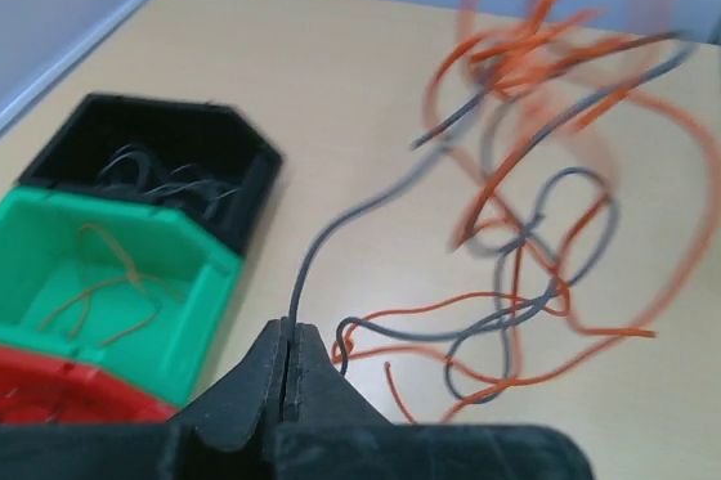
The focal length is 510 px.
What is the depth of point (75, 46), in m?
0.63
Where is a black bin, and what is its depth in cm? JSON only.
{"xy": [193, 158], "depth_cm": 46.6}
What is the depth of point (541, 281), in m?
0.40
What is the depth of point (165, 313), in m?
0.40
